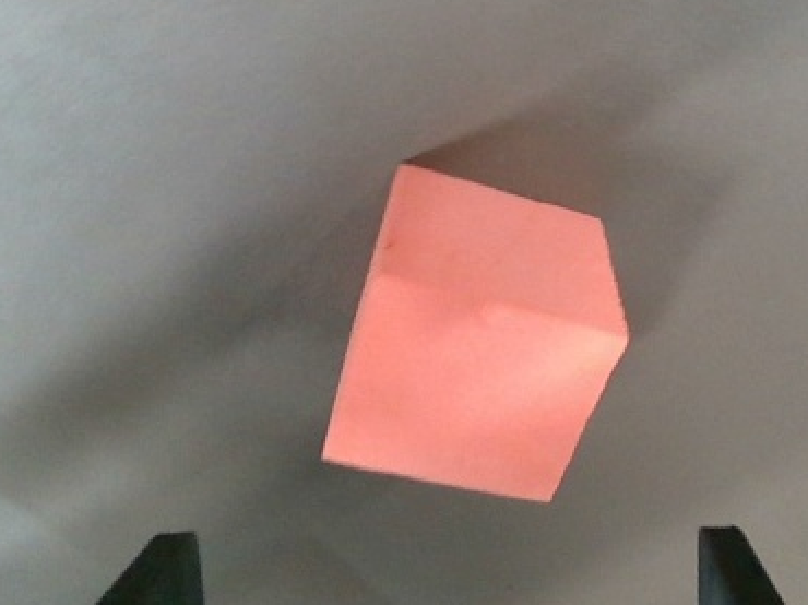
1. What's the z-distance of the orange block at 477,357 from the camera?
Approx. 183 mm.
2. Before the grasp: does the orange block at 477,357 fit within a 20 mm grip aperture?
Nope.
